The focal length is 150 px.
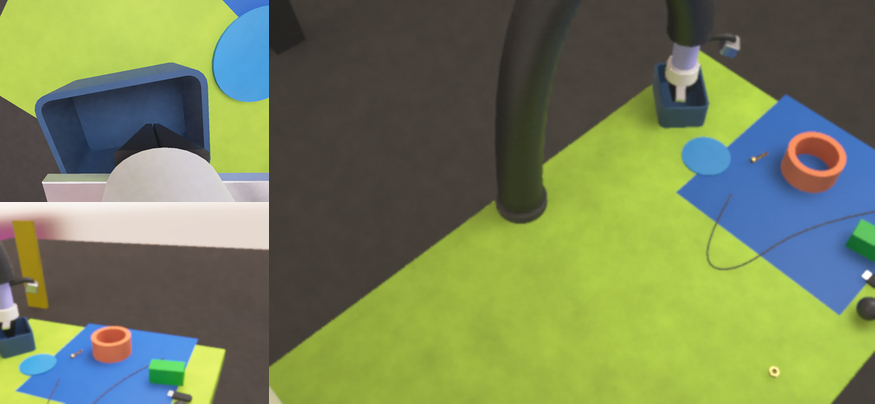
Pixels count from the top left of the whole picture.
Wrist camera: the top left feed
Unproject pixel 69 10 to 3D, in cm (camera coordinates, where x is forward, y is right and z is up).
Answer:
(13.0, -5.7, 8.0)

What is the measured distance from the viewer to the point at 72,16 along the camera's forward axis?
13.1 cm

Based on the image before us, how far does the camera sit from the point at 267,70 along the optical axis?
5.53 inches

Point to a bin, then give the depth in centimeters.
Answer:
[121,113], 15.8 centimeters

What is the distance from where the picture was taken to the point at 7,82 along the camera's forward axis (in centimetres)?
15.1

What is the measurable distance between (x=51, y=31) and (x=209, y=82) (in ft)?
0.525

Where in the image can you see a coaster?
(250,56)

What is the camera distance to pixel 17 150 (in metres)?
1.135

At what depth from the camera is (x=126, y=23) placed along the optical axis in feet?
0.434

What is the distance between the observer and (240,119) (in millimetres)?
163

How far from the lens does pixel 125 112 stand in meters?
0.157

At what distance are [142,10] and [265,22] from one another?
110 millimetres

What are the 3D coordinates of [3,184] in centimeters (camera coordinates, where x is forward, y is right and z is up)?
(124.3, -107.5, -68.5)

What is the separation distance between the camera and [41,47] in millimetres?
140

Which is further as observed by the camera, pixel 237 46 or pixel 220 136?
pixel 220 136

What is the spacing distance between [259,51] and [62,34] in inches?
7.28

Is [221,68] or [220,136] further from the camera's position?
[220,136]

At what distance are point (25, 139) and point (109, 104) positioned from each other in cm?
125.6
